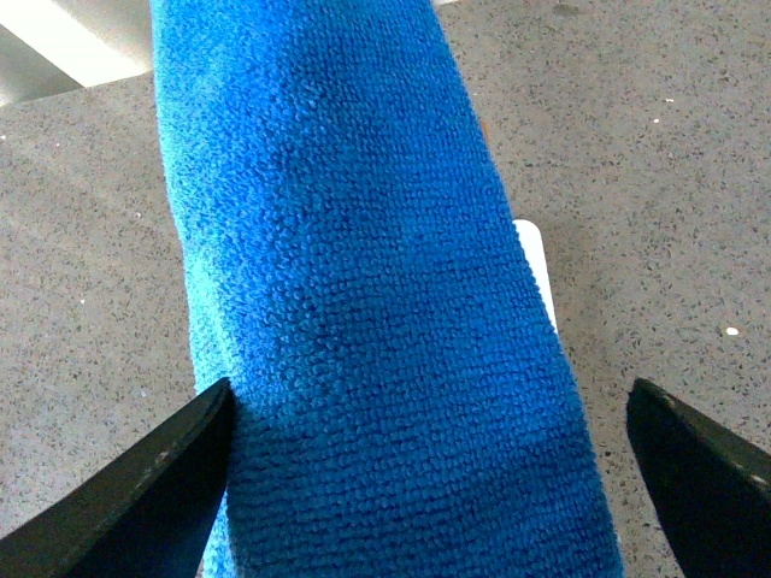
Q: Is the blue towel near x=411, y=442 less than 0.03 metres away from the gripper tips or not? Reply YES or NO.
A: YES
